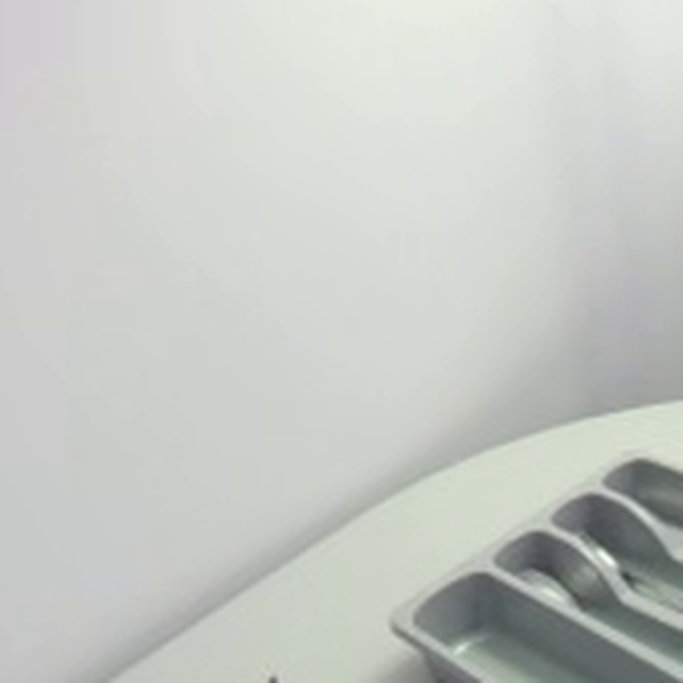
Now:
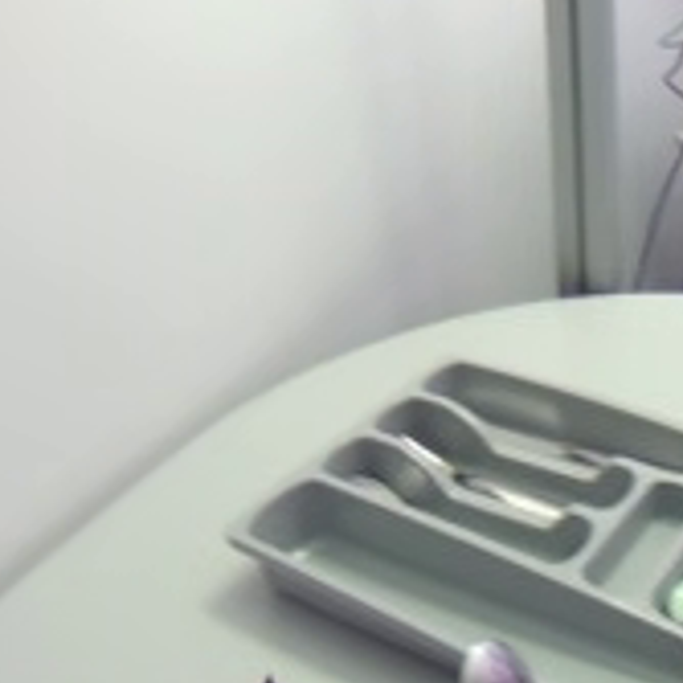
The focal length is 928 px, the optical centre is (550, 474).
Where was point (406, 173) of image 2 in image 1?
[599, 254]
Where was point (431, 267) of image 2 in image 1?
[619, 350]
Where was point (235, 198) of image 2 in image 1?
[422, 272]
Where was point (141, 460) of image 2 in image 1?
[310, 529]
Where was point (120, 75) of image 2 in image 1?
[308, 143]
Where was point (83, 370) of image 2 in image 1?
[257, 436]
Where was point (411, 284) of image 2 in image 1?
[598, 366]
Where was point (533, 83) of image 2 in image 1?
out of view
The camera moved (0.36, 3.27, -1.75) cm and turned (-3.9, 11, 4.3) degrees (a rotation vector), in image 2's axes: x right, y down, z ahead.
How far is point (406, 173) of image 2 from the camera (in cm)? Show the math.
In image 1: (599, 254)
Lens distortion: too large to triangulate
Estimated depth ≈ 106.8 cm
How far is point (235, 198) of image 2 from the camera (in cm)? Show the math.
In image 1: (422, 272)
Lens distortion: too large to triangulate
Estimated depth ≈ 84.4 cm
